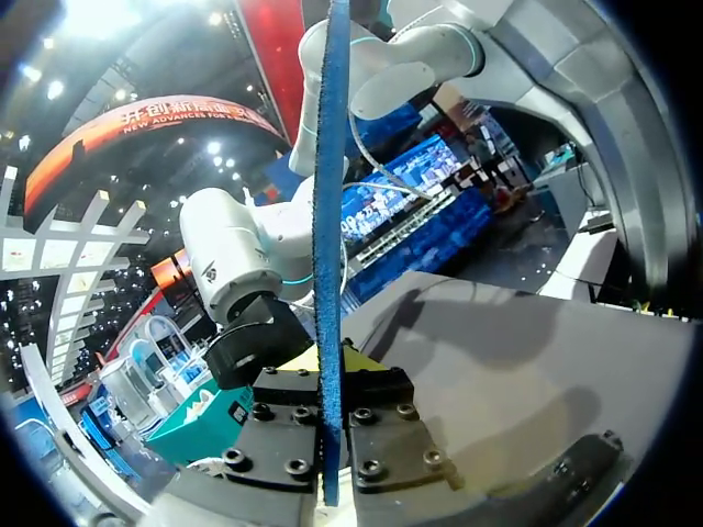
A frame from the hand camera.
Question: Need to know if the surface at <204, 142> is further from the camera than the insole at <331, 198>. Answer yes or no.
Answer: Yes.

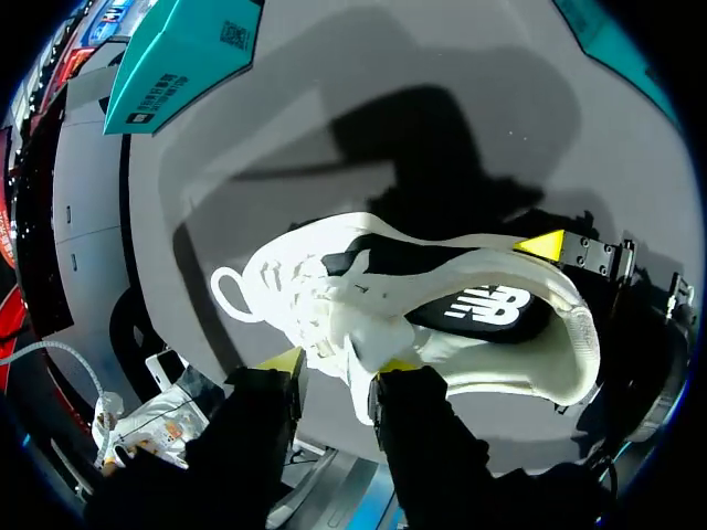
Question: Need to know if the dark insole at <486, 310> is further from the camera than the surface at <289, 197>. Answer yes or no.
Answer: No.

